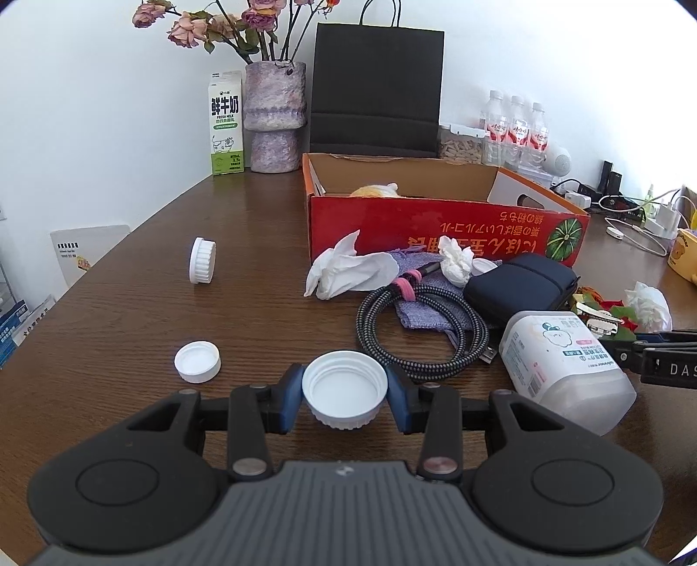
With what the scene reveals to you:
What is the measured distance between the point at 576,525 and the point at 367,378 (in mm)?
106

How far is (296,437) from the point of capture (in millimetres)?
157

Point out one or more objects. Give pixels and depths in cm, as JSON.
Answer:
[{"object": "plastic jar", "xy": [562, 365], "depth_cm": 14.3}]

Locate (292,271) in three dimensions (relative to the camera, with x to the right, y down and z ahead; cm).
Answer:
(-5.0, -1.8, 29.7)

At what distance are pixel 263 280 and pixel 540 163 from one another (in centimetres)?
73.3

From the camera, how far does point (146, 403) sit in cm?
16.2

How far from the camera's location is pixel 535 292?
219 mm

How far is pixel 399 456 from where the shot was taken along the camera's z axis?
14.9 centimetres

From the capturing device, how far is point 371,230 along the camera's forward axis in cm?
27.9

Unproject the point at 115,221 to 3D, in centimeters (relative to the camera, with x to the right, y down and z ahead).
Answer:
(-70.7, -21.5, 79.9)

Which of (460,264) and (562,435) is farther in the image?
(460,264)

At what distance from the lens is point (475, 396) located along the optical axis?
181 millimetres

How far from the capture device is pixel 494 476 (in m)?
0.053

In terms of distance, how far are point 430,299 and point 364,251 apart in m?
0.081

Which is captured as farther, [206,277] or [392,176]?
[392,176]

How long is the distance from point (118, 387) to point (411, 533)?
0.205m

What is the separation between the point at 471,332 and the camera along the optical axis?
0.739ft

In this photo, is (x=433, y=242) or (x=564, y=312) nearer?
(x=564, y=312)
